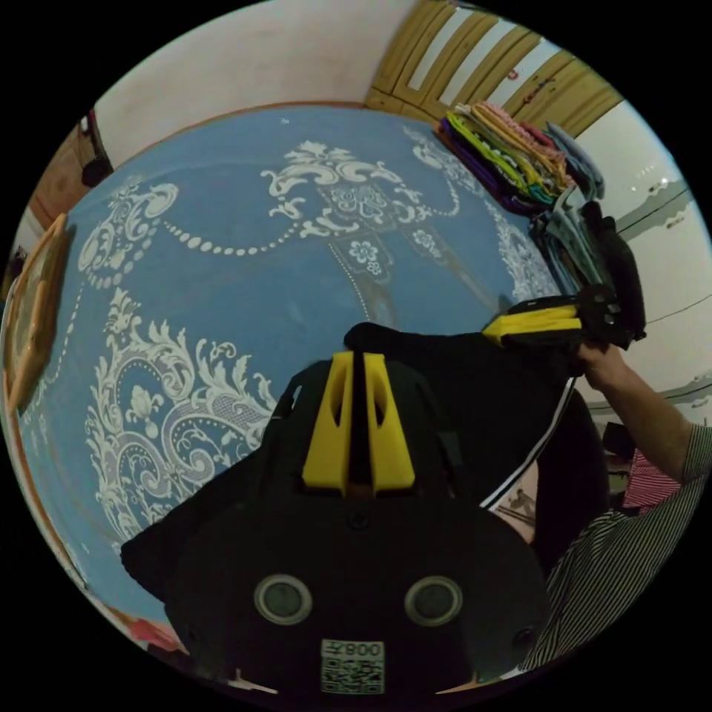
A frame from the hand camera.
**How far is the blue bedspread at (x=222, y=297) from where the picture was taken?
a. 0.24 m
b. 0.14 m**
a

**Could you estimate how far the spot at (x=223, y=349) is from the camera?
a. 0.87 m
b. 0.45 m
c. 0.23 m**
c

**Say which is nearer to the lens: the spot at (x=357, y=228) or the spot at (x=486, y=298).
a. the spot at (x=357, y=228)
b. the spot at (x=486, y=298)**
a

**What is the distance between the blue bedspread at (x=222, y=297) and the spot at (x=223, y=349), measured point to point?
a. 0.02 m
b. 0.16 m
c. 0.04 m
d. 0.07 m**
d

**is the camera less than 0.52 m away from the spot at (x=466, y=291)
a. Yes
b. No**
a

**How much distance separates the camera from the spot at (x=193, y=368)?
a. 0.22 m
b. 0.39 m**
a

**Given the spot at (x=437, y=322) and the spot at (x=187, y=374), return the one closer to the camera.
a. the spot at (x=437, y=322)
b. the spot at (x=187, y=374)**
b

**Length of the straight line joining the spot at (x=466, y=291) and the spot at (x=193, y=368)?
a. 0.67 m
b. 1.44 m
c. 0.99 m
d. 0.46 m**
d

